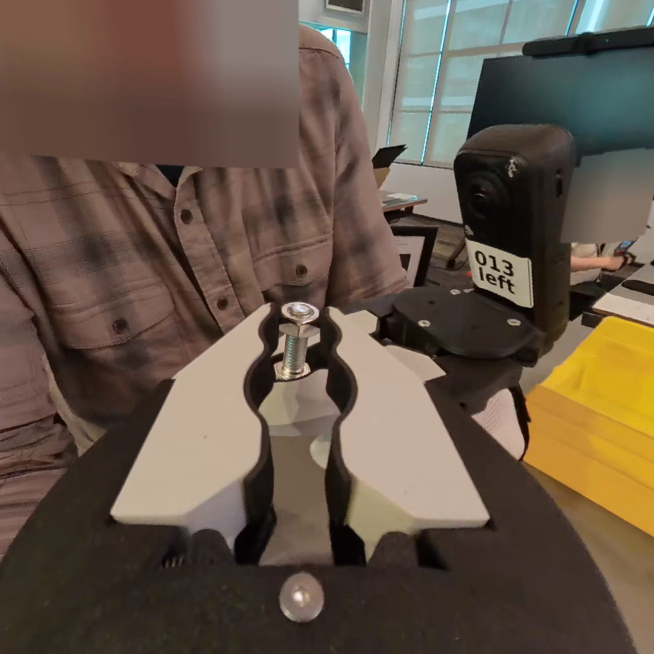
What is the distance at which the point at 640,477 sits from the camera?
315 mm

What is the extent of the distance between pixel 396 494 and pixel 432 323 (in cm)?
13.1

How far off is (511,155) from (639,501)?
338 mm

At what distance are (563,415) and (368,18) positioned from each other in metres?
6.371

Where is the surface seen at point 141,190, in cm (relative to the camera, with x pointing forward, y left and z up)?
(30.7, 16.0, 11.6)

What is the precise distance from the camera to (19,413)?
238 millimetres

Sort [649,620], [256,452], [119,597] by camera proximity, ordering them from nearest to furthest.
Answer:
[119,597] < [256,452] < [649,620]

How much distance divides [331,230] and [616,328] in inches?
14.39

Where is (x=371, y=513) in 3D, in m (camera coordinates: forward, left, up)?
(0.068, -0.008, -0.036)

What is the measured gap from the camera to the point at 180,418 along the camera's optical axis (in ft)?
0.260

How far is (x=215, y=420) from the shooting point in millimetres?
80

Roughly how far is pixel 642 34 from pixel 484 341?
3832mm

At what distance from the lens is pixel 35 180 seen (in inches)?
10.00

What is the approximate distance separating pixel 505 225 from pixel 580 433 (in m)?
0.262

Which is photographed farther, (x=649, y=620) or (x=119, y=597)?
(x=649, y=620)

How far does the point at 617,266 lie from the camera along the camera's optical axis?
2.023m

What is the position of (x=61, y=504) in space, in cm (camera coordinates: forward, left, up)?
(6.0, 4.8, -3.2)

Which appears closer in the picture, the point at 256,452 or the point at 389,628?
the point at 389,628

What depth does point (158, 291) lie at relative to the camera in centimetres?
33.0

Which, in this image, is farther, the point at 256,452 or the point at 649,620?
the point at 649,620

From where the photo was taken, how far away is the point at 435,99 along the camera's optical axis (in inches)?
209.04

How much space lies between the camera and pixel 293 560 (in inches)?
11.23

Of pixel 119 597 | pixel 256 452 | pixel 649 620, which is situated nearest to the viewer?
pixel 119 597
